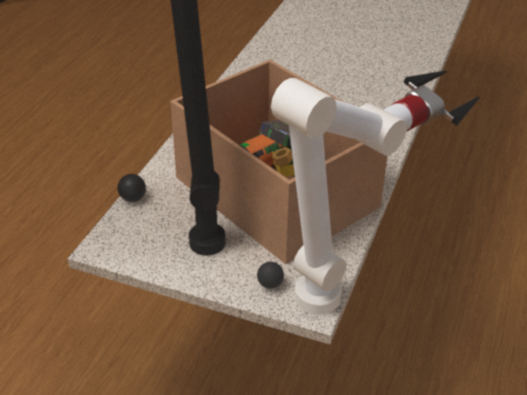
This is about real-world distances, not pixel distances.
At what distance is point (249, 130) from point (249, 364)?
2.304ft

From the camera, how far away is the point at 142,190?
182.2cm

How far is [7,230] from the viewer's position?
2709 mm

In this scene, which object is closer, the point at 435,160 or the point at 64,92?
the point at 435,160

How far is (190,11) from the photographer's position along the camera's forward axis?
136.8 cm

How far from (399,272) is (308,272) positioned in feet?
3.594

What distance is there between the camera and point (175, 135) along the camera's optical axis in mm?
1837

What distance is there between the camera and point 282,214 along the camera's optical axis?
5.313 ft

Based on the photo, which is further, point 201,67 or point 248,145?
point 248,145

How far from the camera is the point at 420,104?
1.495m

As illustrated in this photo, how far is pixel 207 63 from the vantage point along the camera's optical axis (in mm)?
3613

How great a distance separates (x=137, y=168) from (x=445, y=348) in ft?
4.390

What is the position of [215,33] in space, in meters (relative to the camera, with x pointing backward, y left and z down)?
(-3.845, 0.235, -0.802)

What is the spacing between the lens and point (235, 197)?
5.708 ft

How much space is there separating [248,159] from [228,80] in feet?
1.021

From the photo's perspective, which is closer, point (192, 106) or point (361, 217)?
point (192, 106)

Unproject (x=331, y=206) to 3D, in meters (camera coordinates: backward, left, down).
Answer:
(-1.703, -0.147, 0.020)
